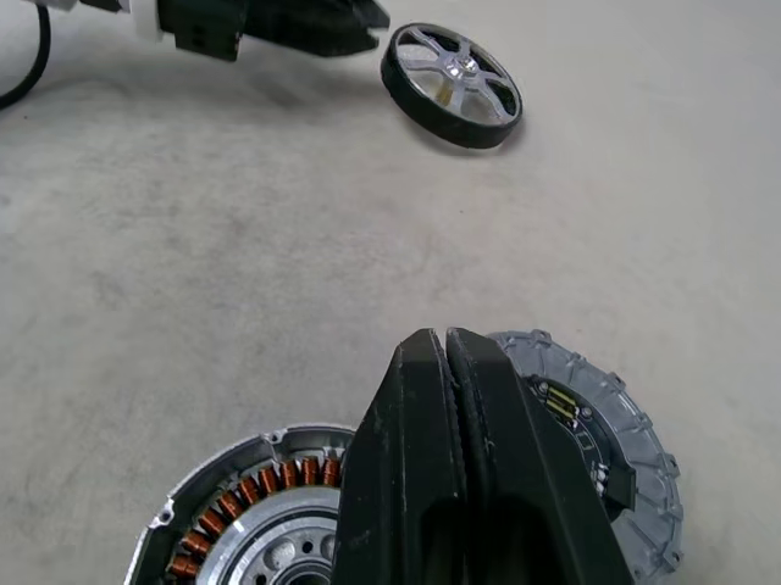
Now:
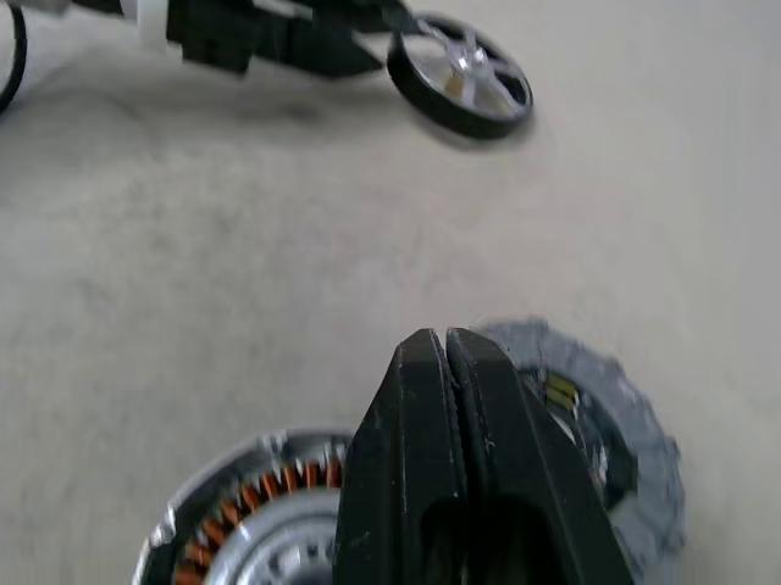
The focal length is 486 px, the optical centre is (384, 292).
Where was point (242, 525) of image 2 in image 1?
[240, 519]
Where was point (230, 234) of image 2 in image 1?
[241, 234]
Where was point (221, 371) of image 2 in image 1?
[226, 366]
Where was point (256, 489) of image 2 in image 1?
[256, 484]
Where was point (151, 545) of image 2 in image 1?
[150, 534]
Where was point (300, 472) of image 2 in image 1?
[299, 468]
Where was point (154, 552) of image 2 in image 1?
[152, 541]
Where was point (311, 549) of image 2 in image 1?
[307, 545]
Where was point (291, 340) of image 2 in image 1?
[296, 340]
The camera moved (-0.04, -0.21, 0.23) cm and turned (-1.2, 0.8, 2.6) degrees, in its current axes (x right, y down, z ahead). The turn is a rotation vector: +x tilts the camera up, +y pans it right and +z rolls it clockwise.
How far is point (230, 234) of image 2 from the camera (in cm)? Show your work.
In image 1: (241, 234)
Lens distortion: small
With the camera's turn undone = (241, 234) rotated by (1.2, -0.8, -2.6) degrees = (230, 230)
Shift in y = 230 - 234 = -4 px, too small to triangulate
Estimated depth ≈ 21.0 cm
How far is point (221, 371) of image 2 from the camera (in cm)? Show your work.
In image 1: (226, 366)
Lens distortion: small
With the camera's turn undone = (226, 366) rotated by (1.2, -0.8, -2.6) degrees = (222, 363)
Shift in y = 363 - 371 = -8 px, too small to triangulate
Estimated depth ≈ 17.6 cm
